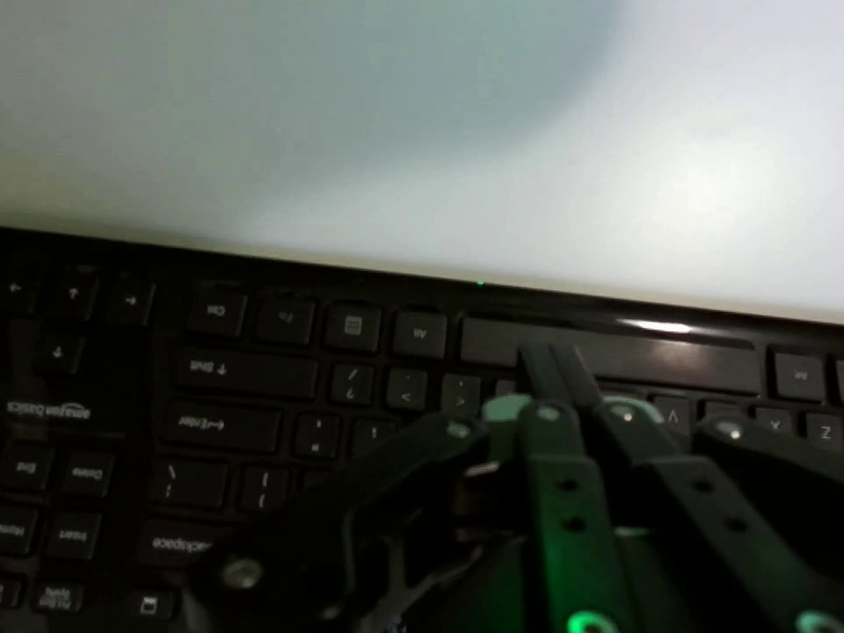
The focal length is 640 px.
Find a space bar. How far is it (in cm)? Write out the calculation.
Position in the image: (637, 359)
Opposite edges: (609, 378), (614, 334)
Size in pixels = sqrt((614 - 609)^2 + (378 - 334)^2) = 44 px
True size ≈ 1.6 cm
Depth = focal length * true size / size in pixels = 640 * 1.6 / 44 = 23.3 cm
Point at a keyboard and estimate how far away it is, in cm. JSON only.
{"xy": [118, 389], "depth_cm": 21.5}
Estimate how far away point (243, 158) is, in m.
0.26
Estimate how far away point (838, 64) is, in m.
0.29
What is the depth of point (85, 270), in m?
0.23
